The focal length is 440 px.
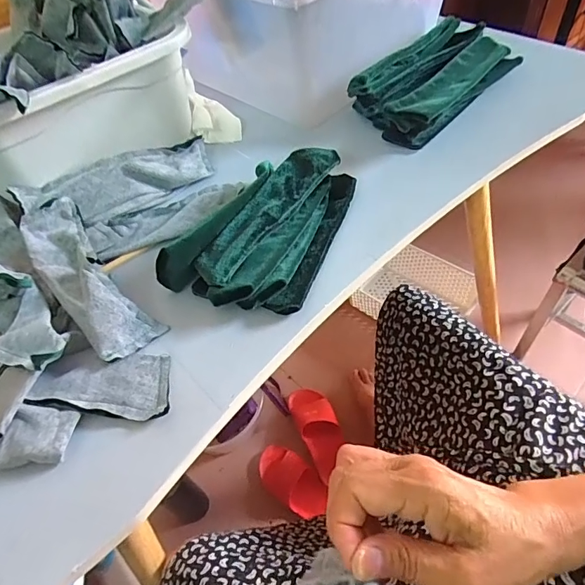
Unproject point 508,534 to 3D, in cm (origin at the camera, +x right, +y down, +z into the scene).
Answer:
(11.2, 12.6, 22.6)

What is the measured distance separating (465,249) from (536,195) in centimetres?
26.3

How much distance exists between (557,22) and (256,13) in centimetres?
142.6

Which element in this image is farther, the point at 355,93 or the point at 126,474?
the point at 355,93

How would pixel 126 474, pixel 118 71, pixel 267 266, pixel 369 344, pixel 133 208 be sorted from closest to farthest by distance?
pixel 126 474 < pixel 267 266 < pixel 118 71 < pixel 133 208 < pixel 369 344

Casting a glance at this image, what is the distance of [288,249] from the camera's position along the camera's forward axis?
1.210ft

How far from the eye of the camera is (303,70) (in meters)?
0.470

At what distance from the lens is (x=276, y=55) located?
1.494 feet

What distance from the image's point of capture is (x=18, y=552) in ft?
0.815

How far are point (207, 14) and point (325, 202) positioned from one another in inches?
10.23

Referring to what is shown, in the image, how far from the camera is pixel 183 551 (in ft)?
1.655

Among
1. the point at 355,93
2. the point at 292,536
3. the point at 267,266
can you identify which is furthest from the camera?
the point at 292,536

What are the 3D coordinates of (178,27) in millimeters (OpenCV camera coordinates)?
(-108, -253, 416)

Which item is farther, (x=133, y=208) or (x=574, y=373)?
(x=574, y=373)

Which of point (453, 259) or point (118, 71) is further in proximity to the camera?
point (453, 259)

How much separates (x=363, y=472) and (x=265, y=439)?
29.84 inches

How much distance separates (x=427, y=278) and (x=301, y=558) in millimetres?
808

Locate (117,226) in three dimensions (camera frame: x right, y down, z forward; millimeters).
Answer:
(-164, -62, 407)

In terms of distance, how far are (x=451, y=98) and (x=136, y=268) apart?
0.359 metres

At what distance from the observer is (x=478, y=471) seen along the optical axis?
433 mm

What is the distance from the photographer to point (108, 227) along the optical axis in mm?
397

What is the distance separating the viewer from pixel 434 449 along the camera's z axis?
0.510 metres

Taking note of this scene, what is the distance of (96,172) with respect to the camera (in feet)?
1.349
